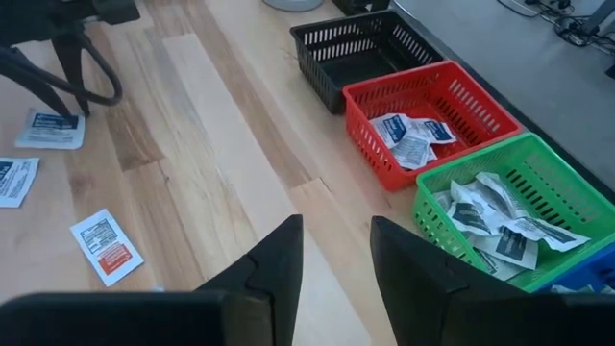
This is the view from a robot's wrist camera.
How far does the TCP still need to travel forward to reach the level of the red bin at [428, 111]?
29.4 centimetres

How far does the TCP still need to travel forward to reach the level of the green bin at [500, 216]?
16.0 centimetres

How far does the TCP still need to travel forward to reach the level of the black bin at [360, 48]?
36.4 centimetres

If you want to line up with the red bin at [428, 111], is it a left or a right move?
right

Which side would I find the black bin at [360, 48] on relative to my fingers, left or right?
right

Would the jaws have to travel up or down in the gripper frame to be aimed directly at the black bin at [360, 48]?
up

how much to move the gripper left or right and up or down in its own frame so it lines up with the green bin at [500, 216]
16.7 centimetres right / 8.3 centimetres down

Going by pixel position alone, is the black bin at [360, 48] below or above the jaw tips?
above

